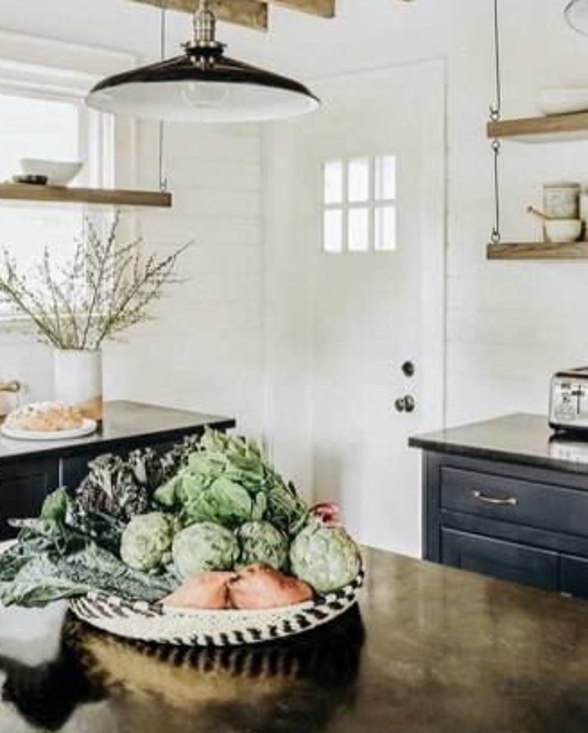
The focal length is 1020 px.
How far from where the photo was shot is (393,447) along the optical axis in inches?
169

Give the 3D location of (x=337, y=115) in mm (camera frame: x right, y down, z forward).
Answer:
(192, -1100, 4393)

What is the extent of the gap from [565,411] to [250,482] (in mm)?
1799

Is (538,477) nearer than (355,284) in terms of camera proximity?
Yes

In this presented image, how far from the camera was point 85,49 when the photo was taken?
4.08 metres

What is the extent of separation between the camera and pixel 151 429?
11.9 feet

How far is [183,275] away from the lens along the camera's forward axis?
14.7 ft

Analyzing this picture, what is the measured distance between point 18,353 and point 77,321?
0.91 ft

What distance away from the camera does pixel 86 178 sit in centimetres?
425

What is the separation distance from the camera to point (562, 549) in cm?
301

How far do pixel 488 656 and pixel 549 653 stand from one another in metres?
0.10

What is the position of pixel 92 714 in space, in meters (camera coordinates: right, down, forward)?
(-0.26, 0.45, 1.40)

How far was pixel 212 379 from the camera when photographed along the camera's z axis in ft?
15.1

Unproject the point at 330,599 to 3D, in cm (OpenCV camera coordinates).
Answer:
(6, 37, 167)

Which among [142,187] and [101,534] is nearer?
[101,534]

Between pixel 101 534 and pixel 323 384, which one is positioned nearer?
pixel 101 534

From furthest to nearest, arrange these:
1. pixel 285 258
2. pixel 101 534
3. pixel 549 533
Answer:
pixel 285 258 → pixel 549 533 → pixel 101 534

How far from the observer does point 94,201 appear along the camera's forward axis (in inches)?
147

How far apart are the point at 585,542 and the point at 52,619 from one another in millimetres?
1704

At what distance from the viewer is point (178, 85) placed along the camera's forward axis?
197cm

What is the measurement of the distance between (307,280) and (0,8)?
1.71 metres

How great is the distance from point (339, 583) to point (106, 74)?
10.0 feet

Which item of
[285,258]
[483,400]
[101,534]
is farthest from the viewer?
[285,258]
